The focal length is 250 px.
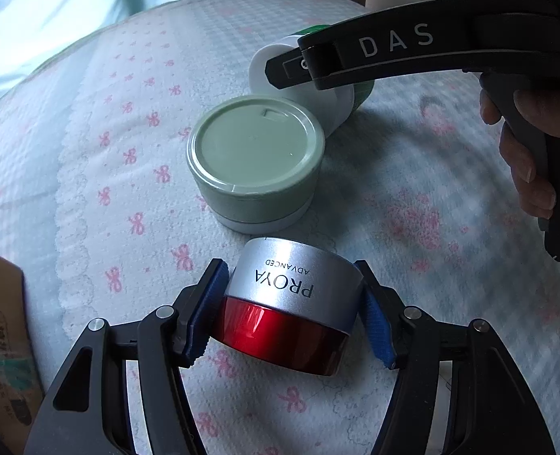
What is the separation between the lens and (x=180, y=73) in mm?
195

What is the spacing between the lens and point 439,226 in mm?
133

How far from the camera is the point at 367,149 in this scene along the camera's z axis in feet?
0.512

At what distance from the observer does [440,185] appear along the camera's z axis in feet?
0.472

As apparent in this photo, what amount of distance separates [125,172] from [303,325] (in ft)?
0.512

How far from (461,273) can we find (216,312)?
0.136 m

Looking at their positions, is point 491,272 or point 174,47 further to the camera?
point 174,47

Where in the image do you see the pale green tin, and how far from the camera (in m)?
(255,162), 0.108 m

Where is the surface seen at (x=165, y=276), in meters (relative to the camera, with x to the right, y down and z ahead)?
(-0.063, 0.028, 0.125)

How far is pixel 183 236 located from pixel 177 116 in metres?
0.102

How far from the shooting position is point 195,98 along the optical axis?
0.589ft

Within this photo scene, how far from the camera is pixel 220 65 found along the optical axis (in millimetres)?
199

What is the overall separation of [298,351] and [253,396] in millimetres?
55

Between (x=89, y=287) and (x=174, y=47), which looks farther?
(x=174, y=47)

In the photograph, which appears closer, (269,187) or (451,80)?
(269,187)

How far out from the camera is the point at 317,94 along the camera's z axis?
11.3 cm

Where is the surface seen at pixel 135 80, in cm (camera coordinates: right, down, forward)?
(-15.4, -14.7, 19.4)

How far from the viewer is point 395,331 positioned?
6.9 cm

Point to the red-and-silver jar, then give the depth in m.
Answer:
[288, 310], 0.075 m
